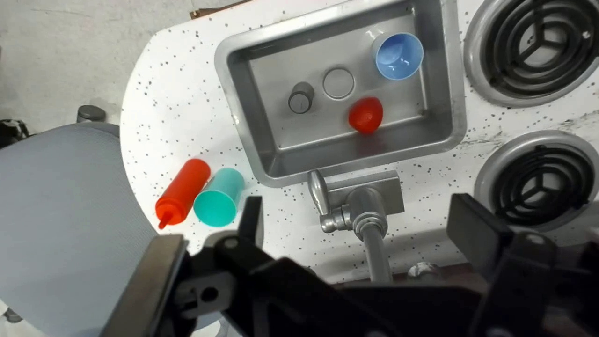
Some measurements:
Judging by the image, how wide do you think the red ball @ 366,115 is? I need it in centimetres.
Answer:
4.4 cm or so.
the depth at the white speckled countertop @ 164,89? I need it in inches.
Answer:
It's roughly 15.7 in from the lens.
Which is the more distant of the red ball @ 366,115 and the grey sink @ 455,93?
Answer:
It would be the red ball.
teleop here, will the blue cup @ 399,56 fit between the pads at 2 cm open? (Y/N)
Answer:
N
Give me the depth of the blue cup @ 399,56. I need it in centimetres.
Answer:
Maybe 37.7 cm.
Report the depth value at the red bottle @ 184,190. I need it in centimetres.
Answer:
About 38.8 cm.
